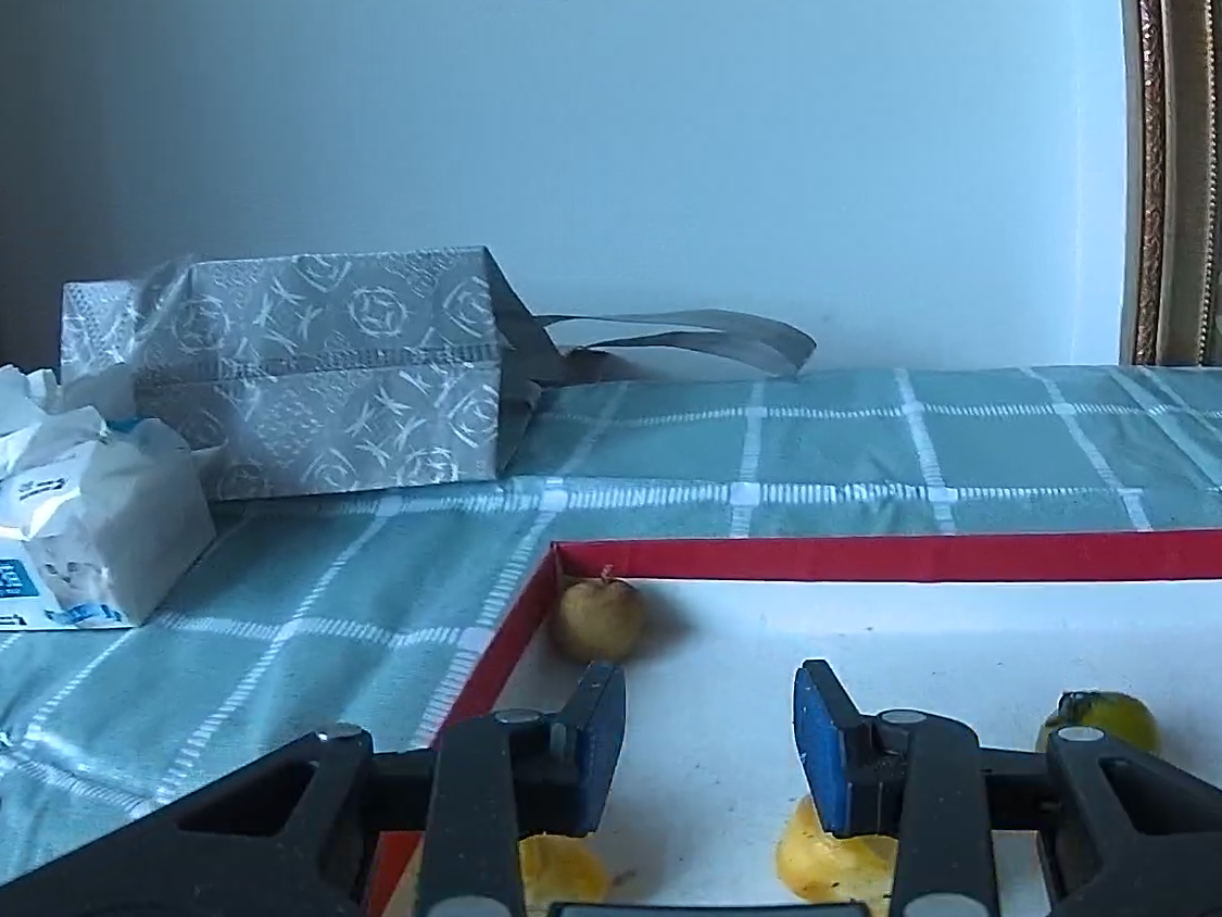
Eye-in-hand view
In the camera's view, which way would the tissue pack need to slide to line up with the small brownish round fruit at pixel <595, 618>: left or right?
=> right
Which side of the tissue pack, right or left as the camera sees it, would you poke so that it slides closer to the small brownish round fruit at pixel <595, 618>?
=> left
